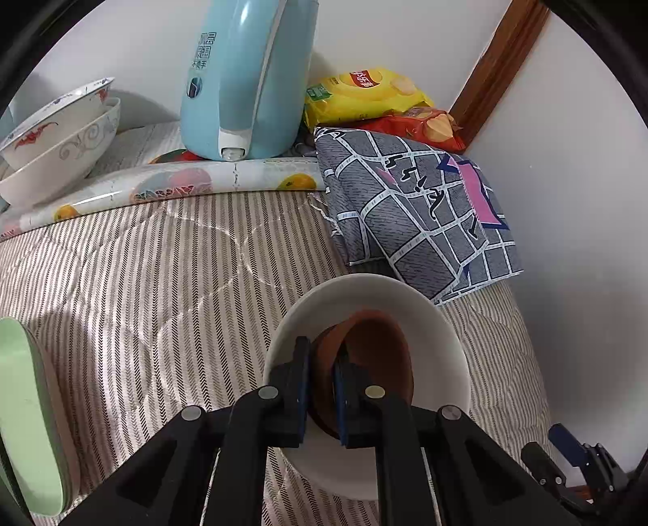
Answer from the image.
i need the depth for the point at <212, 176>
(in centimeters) 19.1 cm
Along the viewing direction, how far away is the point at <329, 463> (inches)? 3.8 in
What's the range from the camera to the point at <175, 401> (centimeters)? 12.5 cm
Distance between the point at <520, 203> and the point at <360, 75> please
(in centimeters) 35.6 cm
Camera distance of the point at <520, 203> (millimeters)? 334 mm
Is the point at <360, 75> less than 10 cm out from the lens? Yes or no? no
